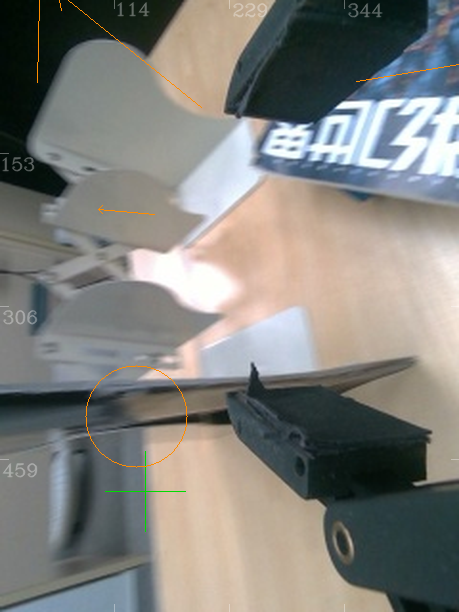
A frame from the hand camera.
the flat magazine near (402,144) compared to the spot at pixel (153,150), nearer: The flat magazine near (402,144)
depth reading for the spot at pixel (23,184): 145.7 centimetres
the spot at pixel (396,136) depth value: 22.8 centimetres
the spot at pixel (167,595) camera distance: 40.3 centimetres
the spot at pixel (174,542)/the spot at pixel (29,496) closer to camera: The spot at pixel (174,542)
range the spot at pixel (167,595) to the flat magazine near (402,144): 43.8 centimetres
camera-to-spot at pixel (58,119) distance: 39.3 centimetres
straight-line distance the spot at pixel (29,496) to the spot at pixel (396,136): 148.0 centimetres
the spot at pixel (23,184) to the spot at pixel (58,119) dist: 123.2 centimetres
